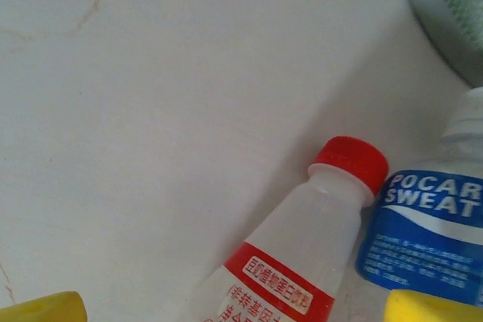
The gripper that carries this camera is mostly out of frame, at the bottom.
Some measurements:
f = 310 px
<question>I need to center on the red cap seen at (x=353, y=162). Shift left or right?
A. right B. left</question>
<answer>A.</answer>
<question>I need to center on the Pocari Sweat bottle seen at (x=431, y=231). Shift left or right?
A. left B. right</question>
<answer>B.</answer>
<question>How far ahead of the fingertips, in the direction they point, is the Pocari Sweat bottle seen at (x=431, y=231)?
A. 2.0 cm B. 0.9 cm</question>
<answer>A.</answer>
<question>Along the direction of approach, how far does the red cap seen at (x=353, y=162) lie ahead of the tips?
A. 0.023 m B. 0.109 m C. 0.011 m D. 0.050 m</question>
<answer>D.</answer>
